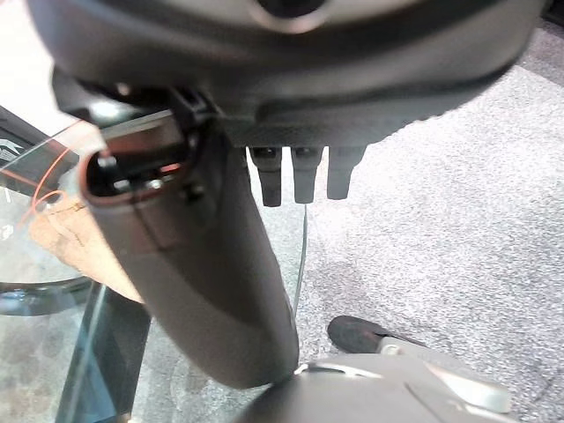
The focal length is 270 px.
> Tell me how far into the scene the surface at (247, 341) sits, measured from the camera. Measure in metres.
The surface at (247, 341) sits about 0.082 metres away.
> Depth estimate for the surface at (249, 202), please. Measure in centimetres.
Depth: 7.0 centimetres.
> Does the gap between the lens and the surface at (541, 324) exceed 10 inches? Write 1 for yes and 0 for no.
1
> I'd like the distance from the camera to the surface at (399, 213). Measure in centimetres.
60.4 centimetres or so.
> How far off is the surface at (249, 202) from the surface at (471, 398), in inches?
Around 10.9 inches, point to point.
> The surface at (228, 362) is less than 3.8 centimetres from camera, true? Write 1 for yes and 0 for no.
0
